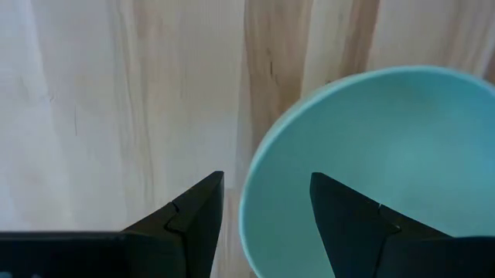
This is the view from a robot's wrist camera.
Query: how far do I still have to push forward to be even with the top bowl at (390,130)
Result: ~75 millimeters.
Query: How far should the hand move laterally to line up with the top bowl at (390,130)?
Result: 92 millimeters right.
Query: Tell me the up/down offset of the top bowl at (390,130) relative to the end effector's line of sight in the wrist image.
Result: 1 millimeter up.
